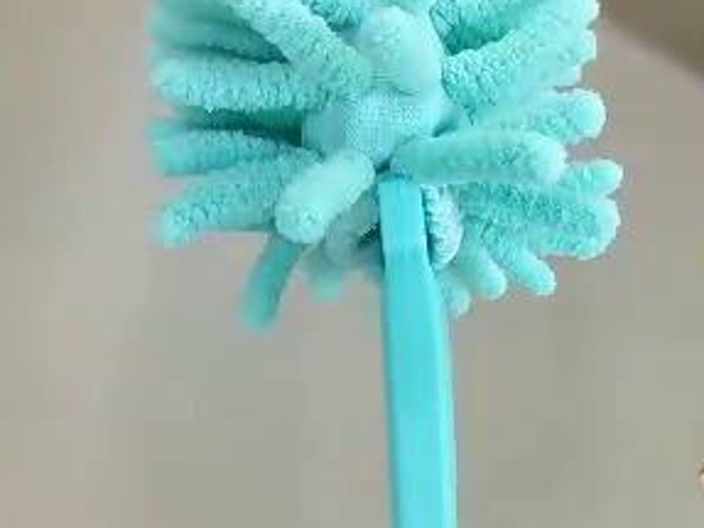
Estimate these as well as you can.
- What's the distance to the duster near 378,50 from the camera position in cm? No need to be exact. Answer in a sentence.
- The distance from the camera to the duster near 378,50 is 12 cm.
- Tell me the distance from the viewpoint to the point at 587,477. Report lengths in cm. No need to be exact. Answer in a sentence.
- The z-distance from the camera to the point at 587,477 is 56 cm.
- I want to know how far the point at 261,460 is from the camera. Report lengths in cm. No need to be exact. Answer in a sentence.
- The distance between the lens and the point at 261,460 is 43 cm.
- For this photo, is the point at 597,214 or the point at 516,367 closer to the camera? Answer in a sentence.
- Out of the point at 597,214 and the point at 516,367, closest to the camera is the point at 597,214.
- How far is the point at 482,1 from where the picture was taken in cm? No need to be exact. Answer in a sentence.
- Looking through the camera, the point at 482,1 is about 13 cm away.
- Is the point at 508,28 more distant from the camera than 6 cm? (yes/no)
- Yes
